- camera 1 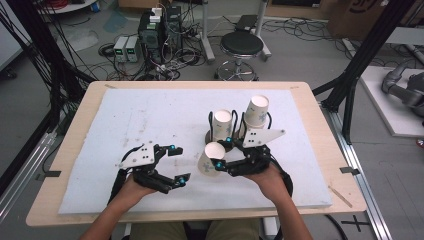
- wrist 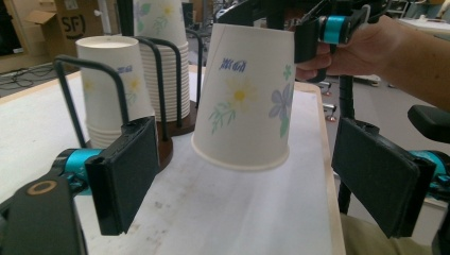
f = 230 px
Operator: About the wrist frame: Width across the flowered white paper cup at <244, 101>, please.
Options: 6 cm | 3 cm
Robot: 6 cm
